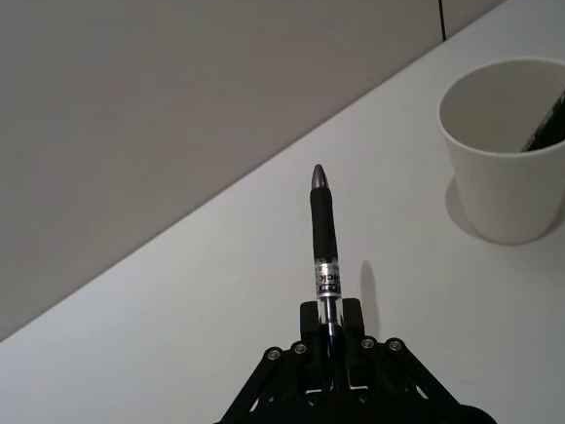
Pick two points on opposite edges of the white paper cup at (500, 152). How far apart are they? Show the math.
Real size ≈ 12.6 cm
Edge pixels: (470, 221), (542, 59)
Size in the image = √((542 - 470)² + (221 - 59)²) = 177 px
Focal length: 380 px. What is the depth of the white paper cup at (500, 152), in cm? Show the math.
Distance = focal length × real size / size in the image = 380 × 12.6 / 177 = 27.1 cm
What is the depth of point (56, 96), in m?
0.34
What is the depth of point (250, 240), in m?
0.38
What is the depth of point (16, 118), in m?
0.33
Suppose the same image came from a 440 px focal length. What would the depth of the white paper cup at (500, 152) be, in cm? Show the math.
Distance = focal length × real size / size in the image = 440 × 12.6 / 177 = 31.3 cm
